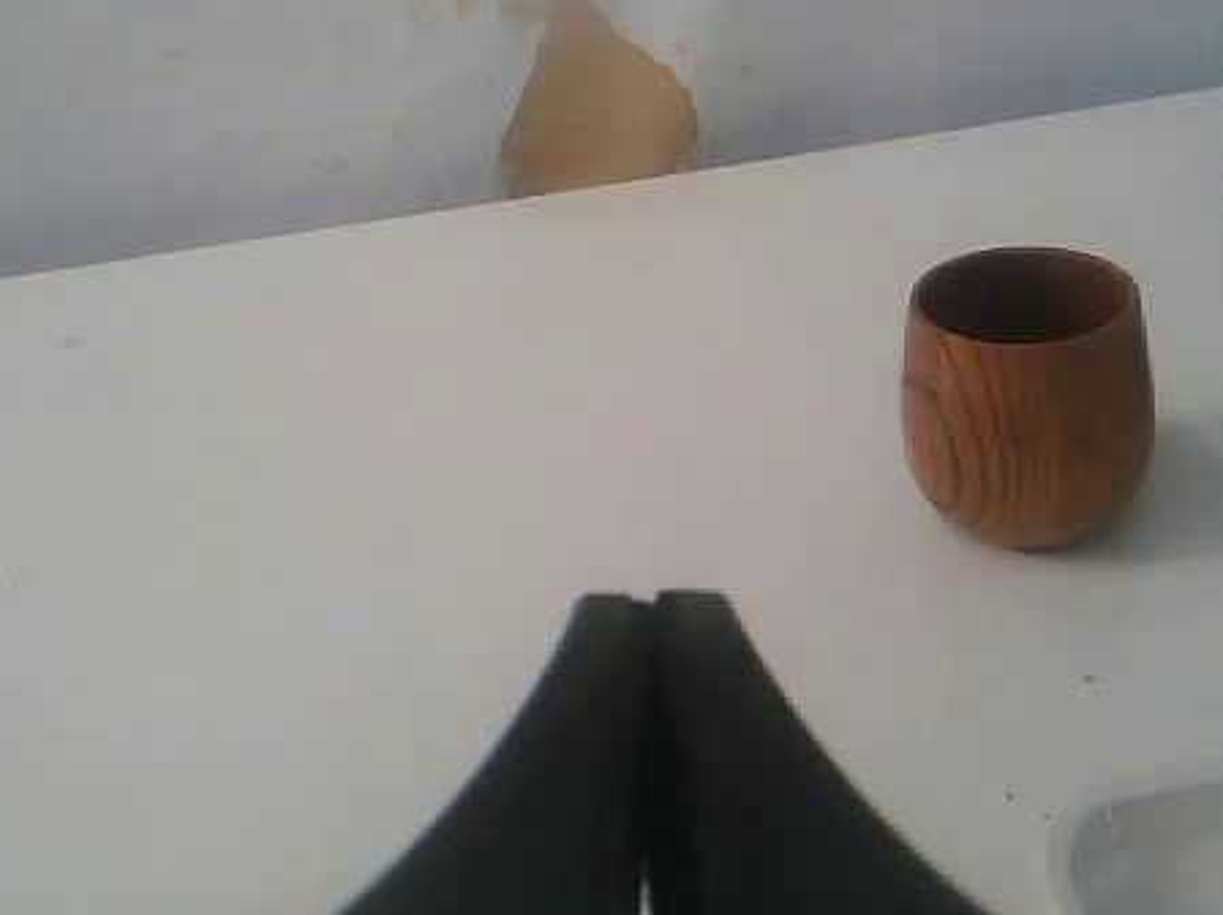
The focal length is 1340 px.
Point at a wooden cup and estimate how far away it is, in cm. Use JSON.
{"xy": [1028, 401], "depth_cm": 37.8}
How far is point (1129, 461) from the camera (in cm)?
38.9
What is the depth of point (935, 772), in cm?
34.5
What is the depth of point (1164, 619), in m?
0.382
